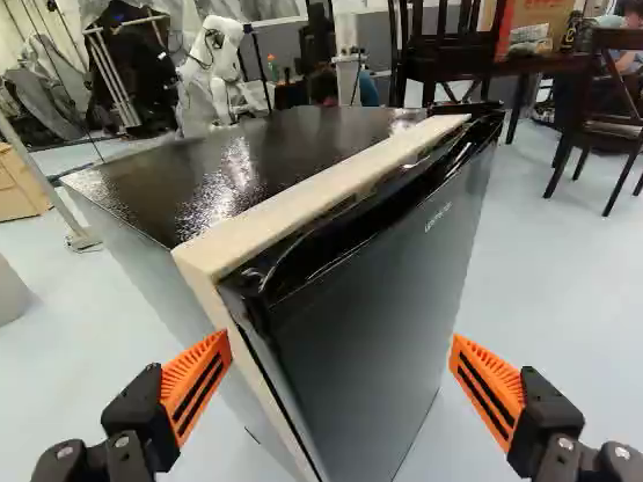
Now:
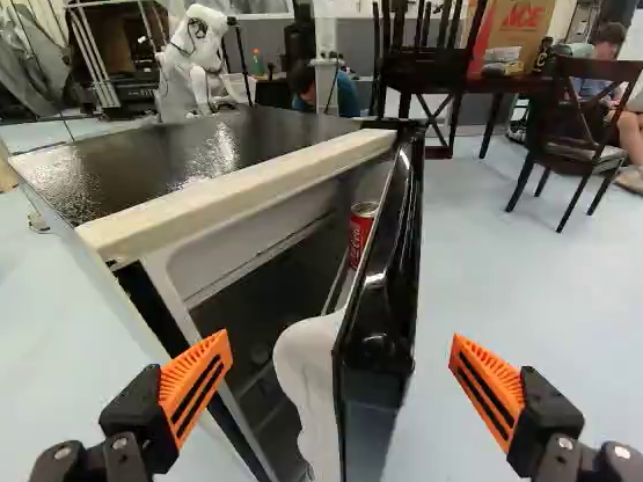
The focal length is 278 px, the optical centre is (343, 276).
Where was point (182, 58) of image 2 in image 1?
[202, 71]
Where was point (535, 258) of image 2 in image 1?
[584, 246]
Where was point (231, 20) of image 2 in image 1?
[246, 27]
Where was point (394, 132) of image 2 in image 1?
[469, 116]
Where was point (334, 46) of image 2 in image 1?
[355, 42]
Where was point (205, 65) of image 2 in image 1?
[224, 75]
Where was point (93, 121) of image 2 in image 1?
[117, 141]
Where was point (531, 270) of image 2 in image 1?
[581, 259]
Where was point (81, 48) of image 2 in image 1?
[101, 71]
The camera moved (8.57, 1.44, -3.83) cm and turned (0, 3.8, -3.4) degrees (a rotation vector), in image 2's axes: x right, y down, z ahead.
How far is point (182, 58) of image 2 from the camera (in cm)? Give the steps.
Match in image 1: (202, 71)
Lens distortion: small
Without the rotation = (202, 71) rotated by (0, -3.8, 3.4) degrees = (191, 55)
Disparity in x = 191 - 182 = 9 px, too small to triangulate
Depth ~ 188.5 cm
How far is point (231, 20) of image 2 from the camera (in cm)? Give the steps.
Match in image 1: (246, 27)
Lens distortion: small
Without the rotation = (246, 27) rotated by (0, -3.8, 3.4) degrees = (240, 15)
Disparity in x = 240 - 231 = 9 px, too small to triangulate
Depth ~ 179.3 cm
